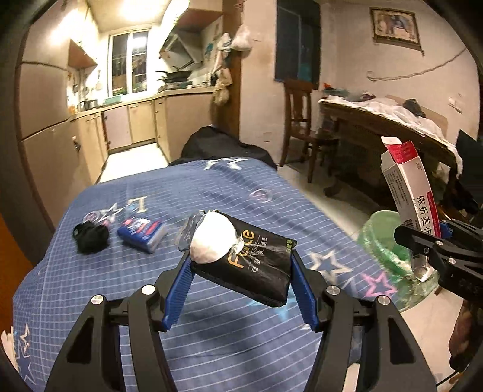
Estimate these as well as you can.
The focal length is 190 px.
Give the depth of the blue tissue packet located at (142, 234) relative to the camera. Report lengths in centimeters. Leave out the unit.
25.3
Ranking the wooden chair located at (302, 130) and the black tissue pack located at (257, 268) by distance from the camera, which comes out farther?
wooden chair
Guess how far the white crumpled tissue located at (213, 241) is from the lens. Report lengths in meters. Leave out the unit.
0.110
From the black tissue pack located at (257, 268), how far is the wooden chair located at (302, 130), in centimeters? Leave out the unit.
189.8
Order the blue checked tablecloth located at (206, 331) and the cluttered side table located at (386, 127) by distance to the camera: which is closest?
blue checked tablecloth
